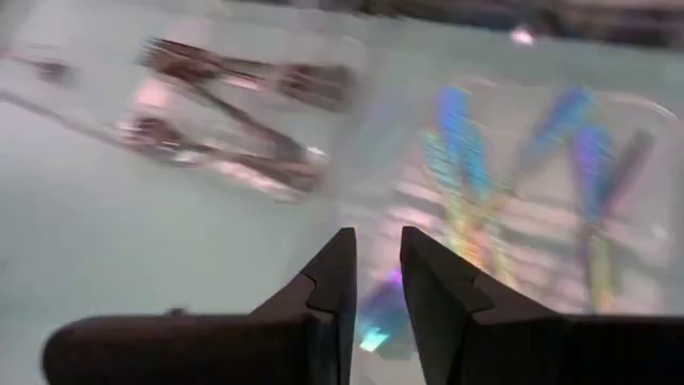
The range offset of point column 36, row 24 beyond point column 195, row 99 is 154 mm.
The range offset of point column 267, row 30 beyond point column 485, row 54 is 80 mm.
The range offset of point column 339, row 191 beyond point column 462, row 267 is 172 mm.
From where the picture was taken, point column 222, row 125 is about 306 mm away.
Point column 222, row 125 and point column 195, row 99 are 48 mm apart.
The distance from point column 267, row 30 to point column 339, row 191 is 180 mm.
